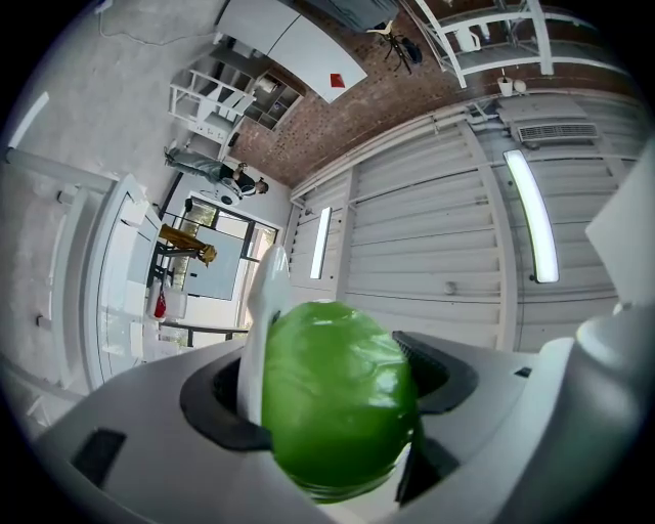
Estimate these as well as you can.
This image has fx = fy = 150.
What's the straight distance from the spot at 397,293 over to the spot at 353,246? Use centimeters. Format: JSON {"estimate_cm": 96.5}
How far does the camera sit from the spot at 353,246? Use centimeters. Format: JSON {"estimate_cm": 229.8}
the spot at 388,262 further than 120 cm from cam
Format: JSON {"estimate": true}
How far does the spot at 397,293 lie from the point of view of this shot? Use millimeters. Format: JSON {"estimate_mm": 1669}
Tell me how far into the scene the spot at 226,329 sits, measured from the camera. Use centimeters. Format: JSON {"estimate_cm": 280.1}
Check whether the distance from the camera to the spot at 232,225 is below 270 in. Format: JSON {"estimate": true}
